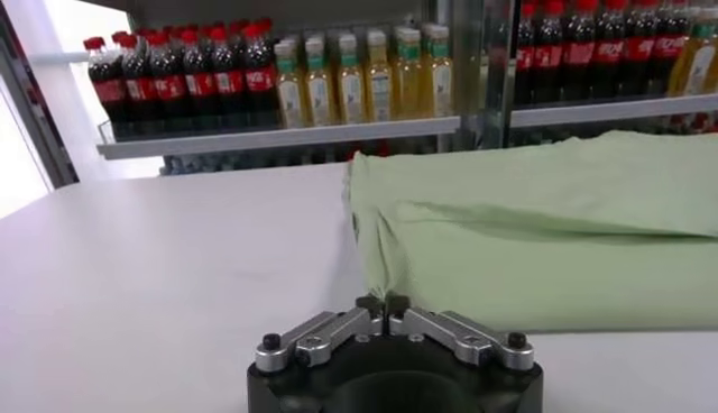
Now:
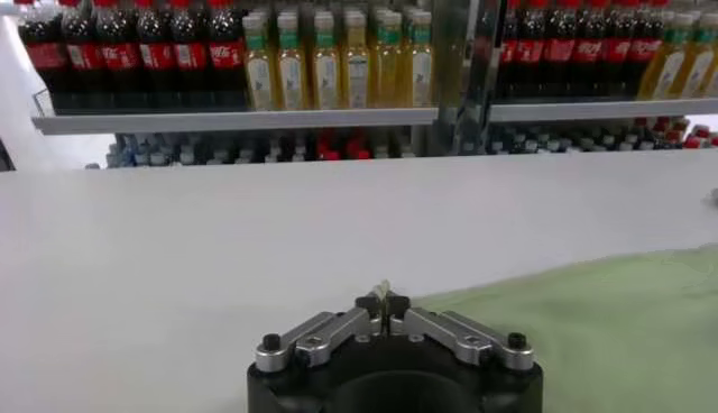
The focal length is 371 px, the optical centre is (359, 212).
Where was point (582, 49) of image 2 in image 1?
[603, 51]
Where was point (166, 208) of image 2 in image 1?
[210, 206]
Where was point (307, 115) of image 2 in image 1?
[335, 130]
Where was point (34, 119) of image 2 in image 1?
[98, 146]
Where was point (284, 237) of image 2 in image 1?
[308, 225]
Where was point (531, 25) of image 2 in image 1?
[548, 31]
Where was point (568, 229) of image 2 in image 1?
[566, 211]
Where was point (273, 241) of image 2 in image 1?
[298, 229]
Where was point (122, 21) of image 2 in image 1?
[171, 57]
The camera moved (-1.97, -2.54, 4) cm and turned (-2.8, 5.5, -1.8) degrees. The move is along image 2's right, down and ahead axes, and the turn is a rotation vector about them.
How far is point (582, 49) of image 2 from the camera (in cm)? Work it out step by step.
In image 1: (603, 51)
Lens distortion: small
Without the rotation = (603, 51) rotated by (2.8, -5.5, 1.8) degrees = (564, 46)
Disparity in x = 564 − 582 = -18 px
Pixels from centre = 564 − 359 = 205 px
Depth = (focal length × move right − pixels from centre × move ahead) ÷ disparity = (371 × (-1.97) − 205 × 4) ÷ (-18) = (-730.87 − 820) ÷ (-18) = -1550.87 ÷ (-18) = 86.2 cm
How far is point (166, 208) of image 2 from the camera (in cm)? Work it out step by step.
In image 1: (210, 206)
Lens distortion: small
Without the rotation = (210, 206) rotated by (2.8, -5.5, 1.8) degrees = (167, 182)
Disparity in y = 182 − 208 = -26 px
Pixels from centre = 182 − 212 = -30 px
Depth = (focal length × move down − pixels from centre × move ahead) ÷ disparity = (371 × (-2.54) − (-30) × 4) ÷ (-26) = (-942.34 − (-120)) ÷ (-26) = -822.34 ÷ (-26) = 31.6 cm
